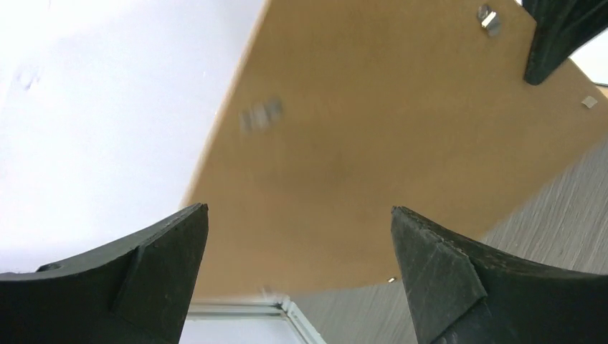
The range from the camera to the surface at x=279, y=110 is 171 millimetres.
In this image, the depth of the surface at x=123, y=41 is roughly 502 millimetres.
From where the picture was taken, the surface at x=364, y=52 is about 165 millimetres away.
